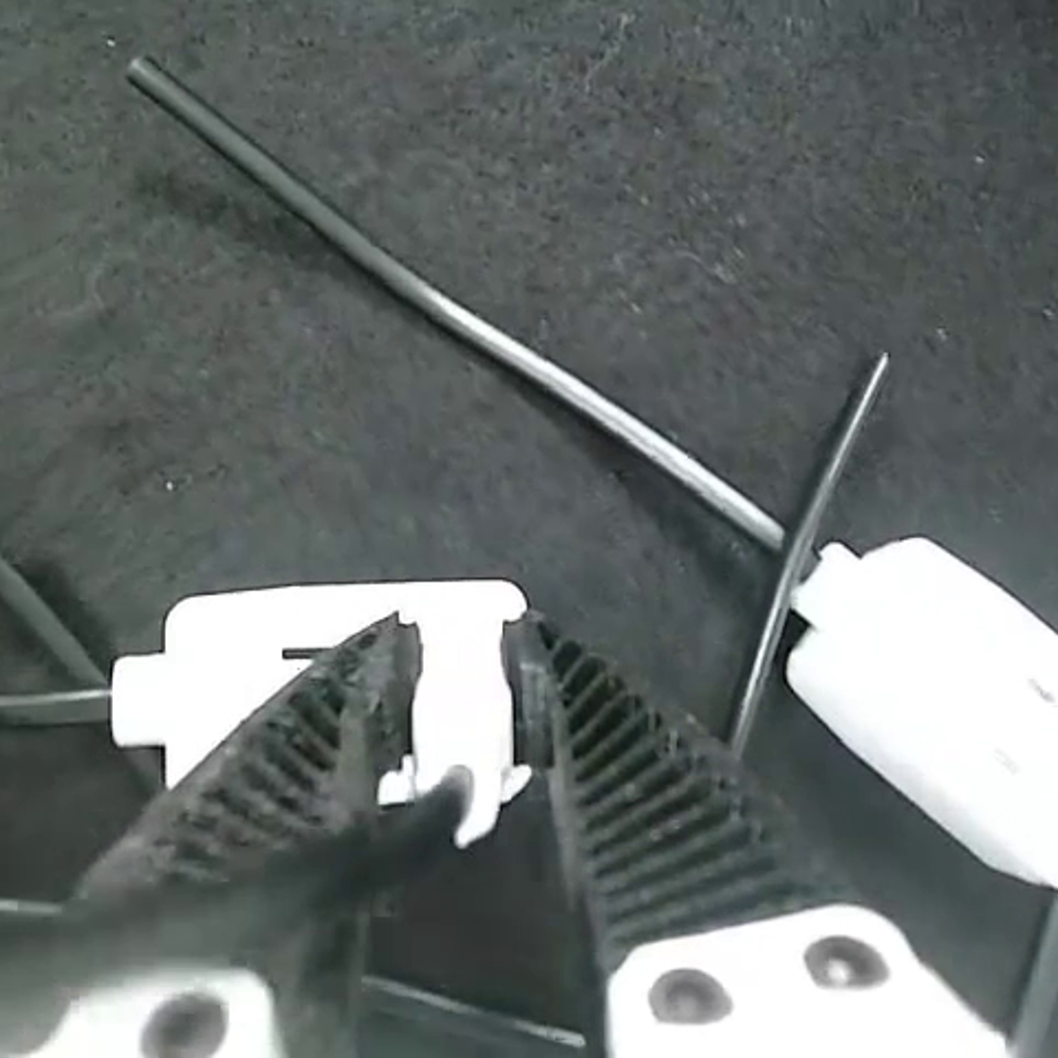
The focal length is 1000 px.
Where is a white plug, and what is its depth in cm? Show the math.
Location: (984, 717)
Opposite edges: (896, 785), (1036, 618)
Size in pixels = sqrt((1036 - 896)^2 + (785 - 618)^2) = 218 px
Actual size: about 3.2 cm
Depth = focal length * actual size / size in pixels = 1000 * 3.2 / 218 = 14.7 cm
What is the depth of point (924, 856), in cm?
16.0
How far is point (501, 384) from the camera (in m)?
0.164
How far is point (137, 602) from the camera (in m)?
0.151
